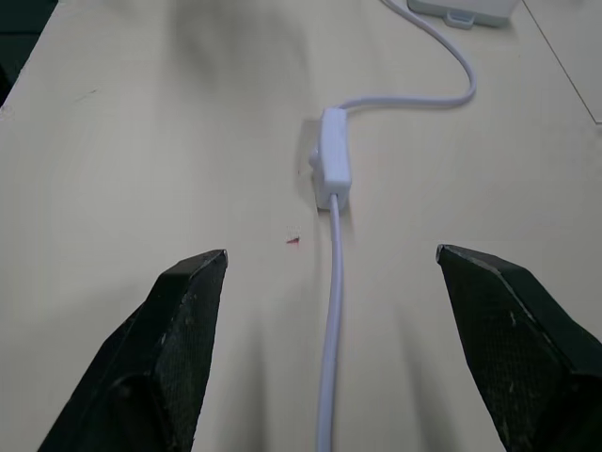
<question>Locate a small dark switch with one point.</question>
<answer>I don't see any small dark switch in this image.</answer>
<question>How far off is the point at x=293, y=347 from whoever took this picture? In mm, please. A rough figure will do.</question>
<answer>165mm.</answer>
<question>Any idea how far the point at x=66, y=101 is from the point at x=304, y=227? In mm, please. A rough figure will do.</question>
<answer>159mm.</answer>
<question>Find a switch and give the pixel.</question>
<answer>x=333, y=169</answer>
